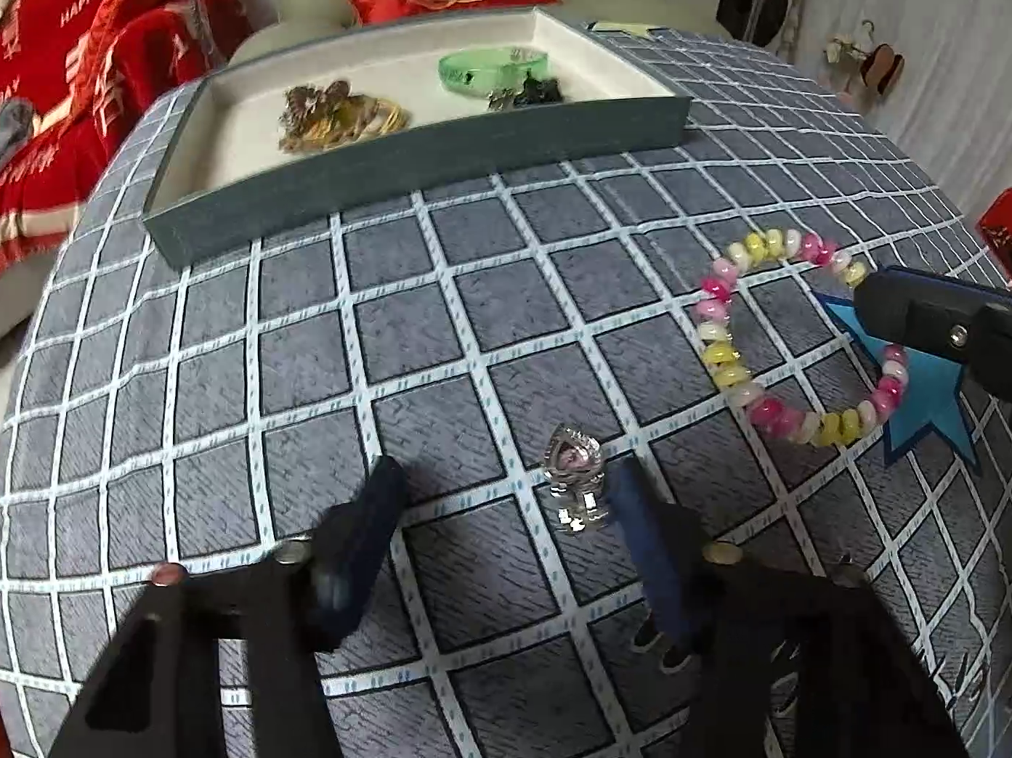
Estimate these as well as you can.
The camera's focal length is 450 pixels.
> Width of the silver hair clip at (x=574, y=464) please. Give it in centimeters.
1.6 centimeters wide.
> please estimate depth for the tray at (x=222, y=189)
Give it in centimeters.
About 15.1 centimeters from the camera.
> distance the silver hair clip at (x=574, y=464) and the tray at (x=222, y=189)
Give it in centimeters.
Just about 17.3 centimeters.
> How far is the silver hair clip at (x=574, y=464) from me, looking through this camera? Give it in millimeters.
Looks like 126 millimeters.
